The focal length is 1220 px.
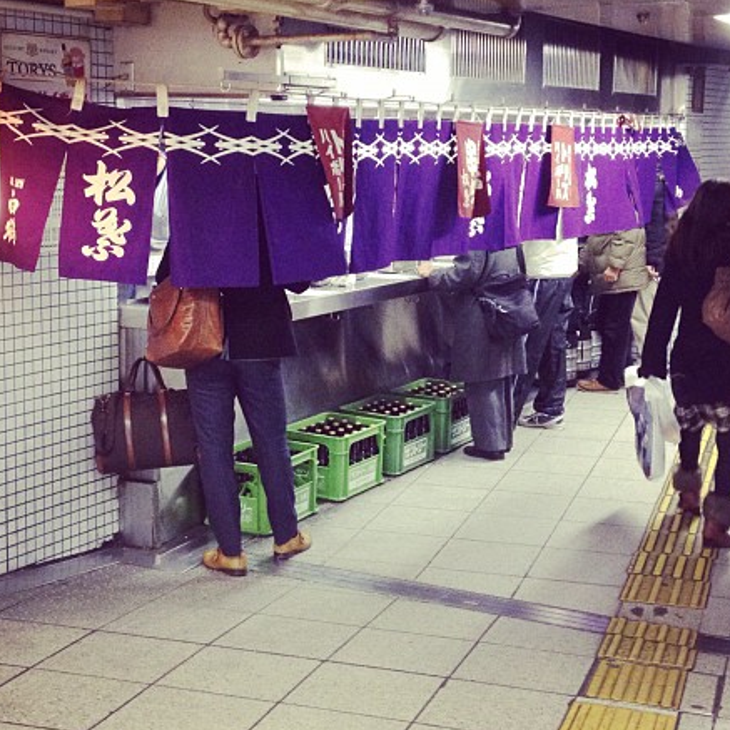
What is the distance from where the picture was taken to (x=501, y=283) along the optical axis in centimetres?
1081

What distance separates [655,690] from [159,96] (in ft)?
14.1

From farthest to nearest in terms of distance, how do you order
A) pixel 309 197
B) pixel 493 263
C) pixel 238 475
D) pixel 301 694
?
pixel 493 263 → pixel 238 475 → pixel 309 197 → pixel 301 694

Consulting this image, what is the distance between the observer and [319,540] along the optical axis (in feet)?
29.3

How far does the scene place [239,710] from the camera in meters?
6.12

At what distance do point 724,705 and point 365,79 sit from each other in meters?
4.97

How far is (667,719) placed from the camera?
6131mm

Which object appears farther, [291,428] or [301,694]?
[291,428]

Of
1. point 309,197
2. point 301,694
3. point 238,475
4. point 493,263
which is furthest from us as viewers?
point 493,263

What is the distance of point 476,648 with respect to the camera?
6.99 meters

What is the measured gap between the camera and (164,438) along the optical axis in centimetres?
803

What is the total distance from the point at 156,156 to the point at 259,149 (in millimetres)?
636

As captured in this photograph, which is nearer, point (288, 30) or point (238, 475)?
point (288, 30)

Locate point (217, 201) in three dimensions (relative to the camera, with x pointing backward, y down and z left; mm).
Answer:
(-7116, -964, 866)

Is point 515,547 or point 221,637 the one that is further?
point 515,547

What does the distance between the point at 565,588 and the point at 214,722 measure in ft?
9.47

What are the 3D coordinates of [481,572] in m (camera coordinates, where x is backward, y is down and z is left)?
(-8.30, 1.40, -0.79)

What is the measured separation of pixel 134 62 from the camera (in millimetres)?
7914

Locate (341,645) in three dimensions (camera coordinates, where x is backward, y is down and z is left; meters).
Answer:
(-7.00, 1.60, 0.13)

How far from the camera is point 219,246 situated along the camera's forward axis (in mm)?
7159

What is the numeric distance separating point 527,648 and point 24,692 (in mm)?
2764

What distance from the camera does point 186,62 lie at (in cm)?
771

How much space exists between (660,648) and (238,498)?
2927mm
